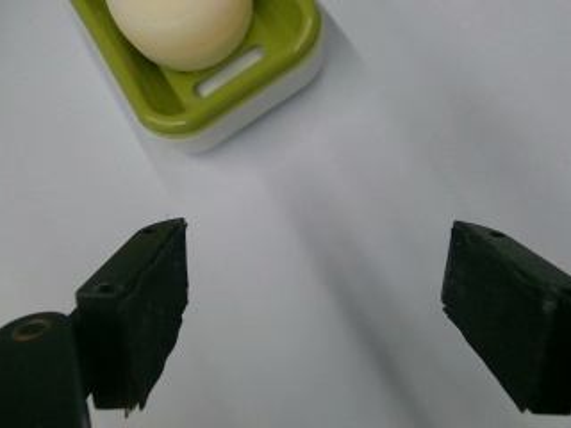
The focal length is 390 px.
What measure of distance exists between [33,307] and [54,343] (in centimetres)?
16.5

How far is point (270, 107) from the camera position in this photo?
187 millimetres

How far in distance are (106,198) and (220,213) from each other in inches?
2.48

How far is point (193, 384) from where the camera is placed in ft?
0.574

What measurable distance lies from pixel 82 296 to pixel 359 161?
0.144 m

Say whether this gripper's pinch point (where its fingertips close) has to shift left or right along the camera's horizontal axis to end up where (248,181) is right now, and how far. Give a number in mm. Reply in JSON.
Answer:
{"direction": "left", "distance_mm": 24}

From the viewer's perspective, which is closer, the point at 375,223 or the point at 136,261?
the point at 136,261

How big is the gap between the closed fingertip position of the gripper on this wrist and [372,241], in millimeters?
72

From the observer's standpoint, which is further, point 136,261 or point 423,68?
point 423,68

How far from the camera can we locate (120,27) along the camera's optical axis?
169 mm

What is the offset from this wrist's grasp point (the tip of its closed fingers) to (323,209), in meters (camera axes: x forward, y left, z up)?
(0.070, -0.011, 0.011)

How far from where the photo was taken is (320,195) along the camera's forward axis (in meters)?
0.184

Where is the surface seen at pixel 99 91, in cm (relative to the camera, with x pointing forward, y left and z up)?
(21.3, 10.4, 6.8)

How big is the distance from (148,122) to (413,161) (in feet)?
0.393

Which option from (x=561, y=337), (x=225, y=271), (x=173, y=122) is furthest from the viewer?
(x=225, y=271)

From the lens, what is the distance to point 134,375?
68 mm

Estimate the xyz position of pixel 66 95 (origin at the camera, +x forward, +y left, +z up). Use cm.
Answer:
(21.6, 12.4, 6.8)

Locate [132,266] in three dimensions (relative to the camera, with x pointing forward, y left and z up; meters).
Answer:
(0.074, 0.030, -0.010)

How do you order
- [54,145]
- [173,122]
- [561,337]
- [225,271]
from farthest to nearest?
[54,145] → [225,271] → [173,122] → [561,337]

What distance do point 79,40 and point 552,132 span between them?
0.832 feet

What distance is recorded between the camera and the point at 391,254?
0.174 metres

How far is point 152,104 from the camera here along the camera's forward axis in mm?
171

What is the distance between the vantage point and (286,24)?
0.187 metres

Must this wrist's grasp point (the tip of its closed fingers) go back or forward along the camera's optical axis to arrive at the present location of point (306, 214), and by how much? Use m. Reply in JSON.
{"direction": "forward", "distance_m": 0.070}

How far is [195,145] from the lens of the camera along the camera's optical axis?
0.179 metres

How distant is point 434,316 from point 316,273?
2.10 inches
